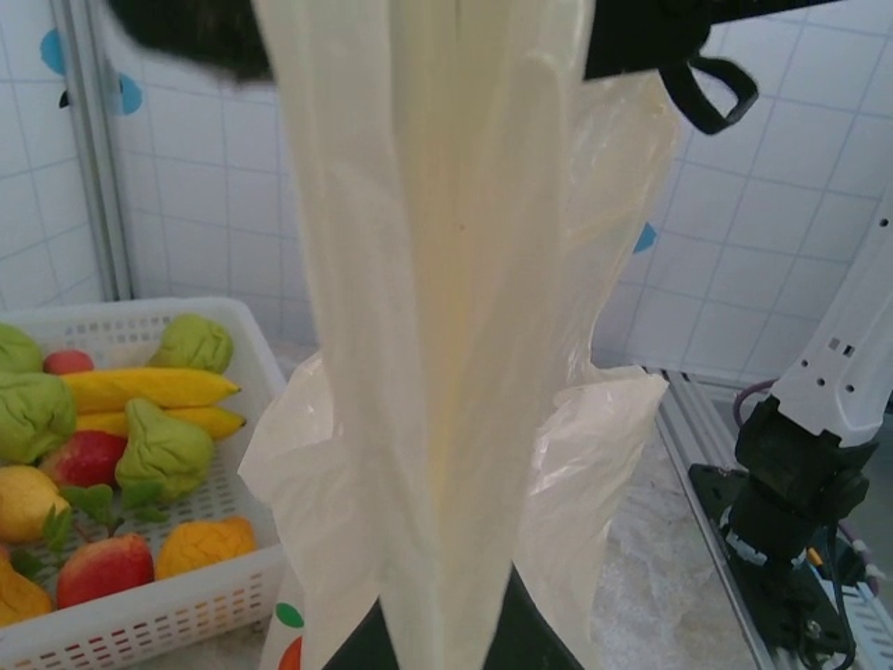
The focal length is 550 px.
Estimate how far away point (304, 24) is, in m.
0.07
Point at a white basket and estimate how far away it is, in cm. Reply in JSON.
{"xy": [122, 628], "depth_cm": 26.5}
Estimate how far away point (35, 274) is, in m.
0.63
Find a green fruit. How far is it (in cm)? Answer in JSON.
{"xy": [197, 342], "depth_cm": 50.0}
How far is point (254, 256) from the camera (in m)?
0.75
